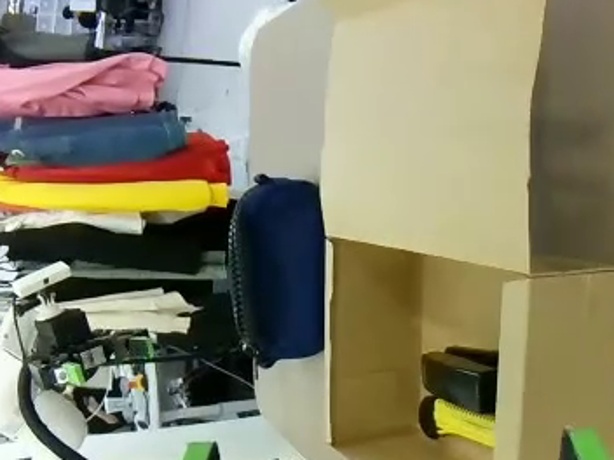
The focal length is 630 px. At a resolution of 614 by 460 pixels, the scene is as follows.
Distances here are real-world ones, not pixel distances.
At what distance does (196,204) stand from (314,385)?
116.5 centimetres

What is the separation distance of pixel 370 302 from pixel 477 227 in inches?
8.06

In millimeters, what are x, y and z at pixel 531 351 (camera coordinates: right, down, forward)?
(110, 60, 294)

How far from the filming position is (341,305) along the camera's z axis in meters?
0.51

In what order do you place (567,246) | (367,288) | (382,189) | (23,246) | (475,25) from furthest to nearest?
(23,246)
(367,288)
(382,189)
(567,246)
(475,25)

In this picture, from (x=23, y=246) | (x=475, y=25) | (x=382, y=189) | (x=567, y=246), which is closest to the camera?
(x=475, y=25)

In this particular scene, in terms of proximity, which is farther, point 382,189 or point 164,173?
point 164,173

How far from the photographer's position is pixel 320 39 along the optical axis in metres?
0.71

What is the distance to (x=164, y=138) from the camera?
6.052 feet

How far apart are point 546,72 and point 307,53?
412 millimetres

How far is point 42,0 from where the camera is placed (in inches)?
252.66

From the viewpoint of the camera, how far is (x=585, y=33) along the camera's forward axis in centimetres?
35.0

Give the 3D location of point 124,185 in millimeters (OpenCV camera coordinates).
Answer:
(-531, -132, 1787)

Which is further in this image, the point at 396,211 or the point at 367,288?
the point at 367,288

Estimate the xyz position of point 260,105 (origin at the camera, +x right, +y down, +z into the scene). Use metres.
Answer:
(-0.069, -0.181, 0.908)

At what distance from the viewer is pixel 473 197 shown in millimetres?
331

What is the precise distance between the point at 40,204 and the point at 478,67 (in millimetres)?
1644

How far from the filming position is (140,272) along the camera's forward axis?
6.152 feet

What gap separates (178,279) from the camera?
1.97m

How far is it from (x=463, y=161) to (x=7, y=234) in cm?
174.9

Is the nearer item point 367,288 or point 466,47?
point 466,47

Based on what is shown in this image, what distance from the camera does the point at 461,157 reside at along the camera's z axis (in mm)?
340

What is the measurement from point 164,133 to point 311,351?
50.04 inches
